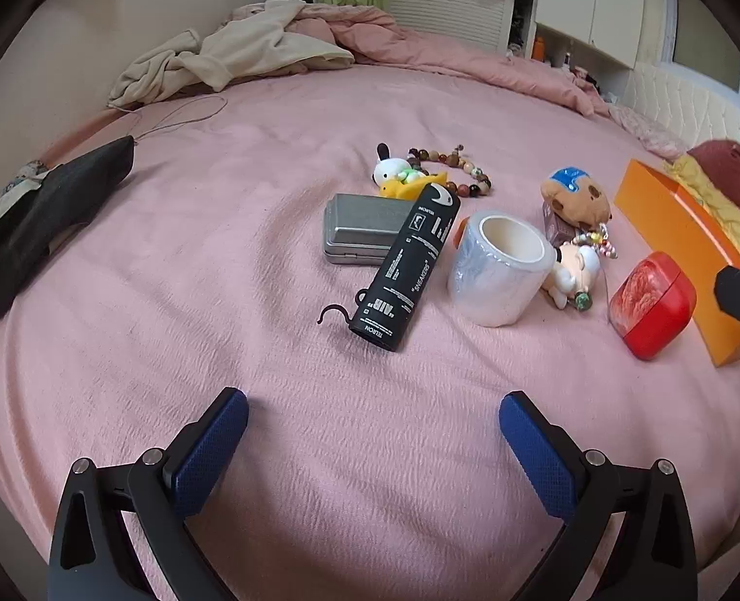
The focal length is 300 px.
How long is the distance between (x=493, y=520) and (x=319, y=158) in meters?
0.266

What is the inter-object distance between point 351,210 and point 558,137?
47.5 centimetres

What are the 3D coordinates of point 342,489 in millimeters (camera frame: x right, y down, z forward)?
(-9, 62, 84)

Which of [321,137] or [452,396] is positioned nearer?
[452,396]

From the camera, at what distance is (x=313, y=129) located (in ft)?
0.953

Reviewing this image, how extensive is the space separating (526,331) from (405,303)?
2.50 inches

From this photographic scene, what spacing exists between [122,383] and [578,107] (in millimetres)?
1227

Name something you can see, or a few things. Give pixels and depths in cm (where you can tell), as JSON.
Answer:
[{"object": "thin cord", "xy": [179, 121]}, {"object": "white tape roll", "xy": [499, 268], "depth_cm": 11.3}, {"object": "black tube", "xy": [407, 269], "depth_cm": 12.8}, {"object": "black garment", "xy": [47, 211]}, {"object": "grey tin", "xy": [359, 228], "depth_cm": 14.3}]

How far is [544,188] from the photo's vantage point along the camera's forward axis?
172mm

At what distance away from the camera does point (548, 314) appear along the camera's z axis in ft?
0.459

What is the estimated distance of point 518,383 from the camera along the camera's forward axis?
0.374 feet

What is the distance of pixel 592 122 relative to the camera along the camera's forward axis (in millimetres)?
666

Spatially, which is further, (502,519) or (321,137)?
(321,137)

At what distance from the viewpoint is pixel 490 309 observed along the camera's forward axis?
0.127m

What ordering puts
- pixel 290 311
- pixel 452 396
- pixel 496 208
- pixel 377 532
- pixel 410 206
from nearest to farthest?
1. pixel 377 532
2. pixel 452 396
3. pixel 290 311
4. pixel 410 206
5. pixel 496 208

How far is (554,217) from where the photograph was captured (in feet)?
0.587

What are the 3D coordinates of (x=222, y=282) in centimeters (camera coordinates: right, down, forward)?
(-7.3, -0.9, 13.7)

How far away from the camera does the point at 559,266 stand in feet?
0.471
